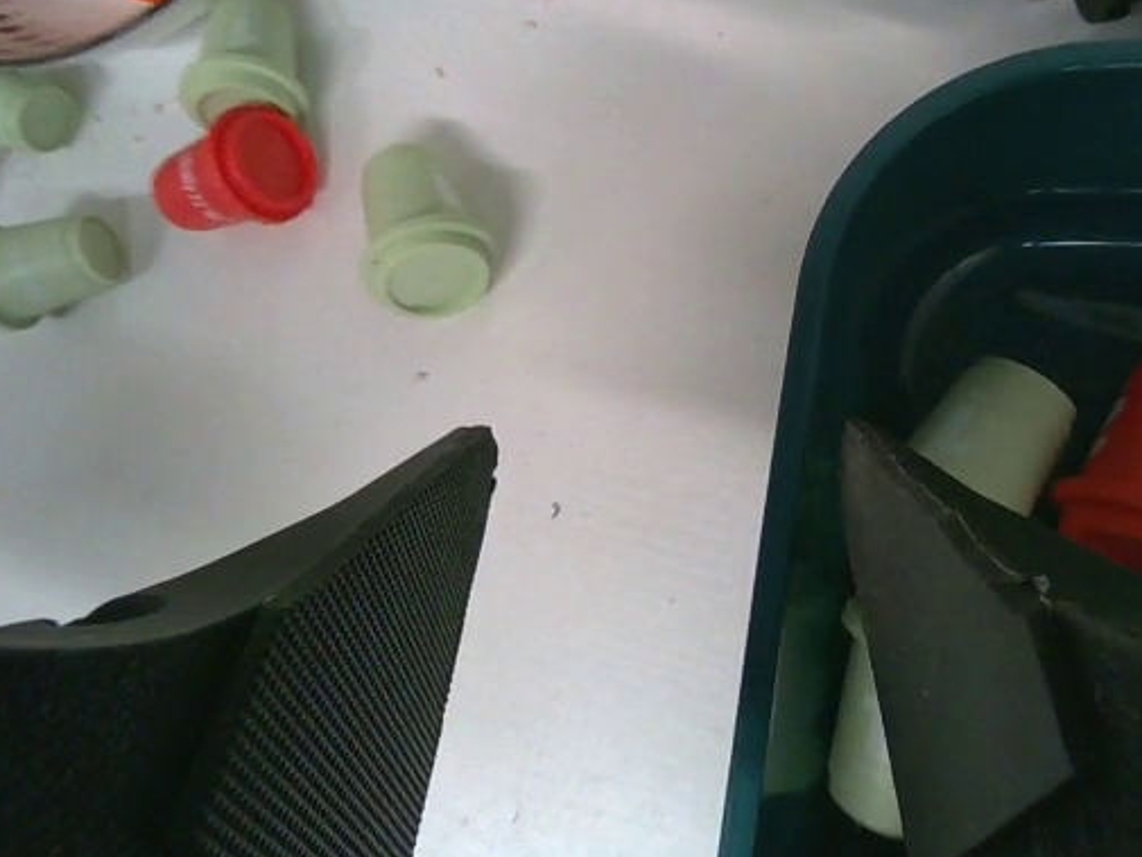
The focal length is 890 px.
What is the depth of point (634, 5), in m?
0.263
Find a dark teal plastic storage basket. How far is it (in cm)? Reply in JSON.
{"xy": [1045, 186], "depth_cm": 19.1}
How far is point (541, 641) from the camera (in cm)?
22.7
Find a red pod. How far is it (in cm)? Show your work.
Location: (249, 170)
Edges: (154, 175), (314, 159)
Apparent size = sqrt((314 - 154)^2 + (175 - 159)^2) = 161 px
Actual size: about 4.7 cm
Depth = focal length * actual size / apparent size = 890 * 4.7 / 161 = 26.0 cm
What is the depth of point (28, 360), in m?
0.303
